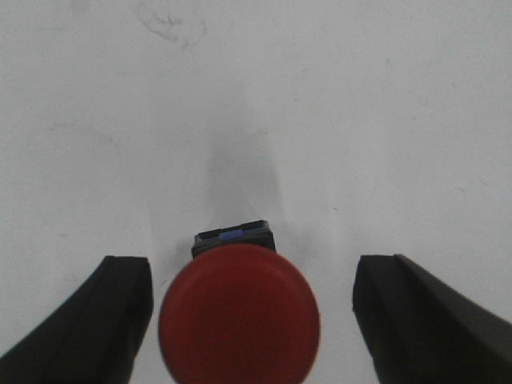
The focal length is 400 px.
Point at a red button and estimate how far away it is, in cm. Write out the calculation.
Pixel: (241, 319)
Edge pixels: (160, 314), (318, 314)
Apparent size = 318 - 160 = 158 px
Real size ≈ 3.9 cm
Distance = focal length * real size / apparent size = 400 * 3.9 / 158 = 9.9 cm
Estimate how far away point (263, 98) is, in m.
0.17
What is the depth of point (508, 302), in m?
0.18
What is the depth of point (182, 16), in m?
0.17
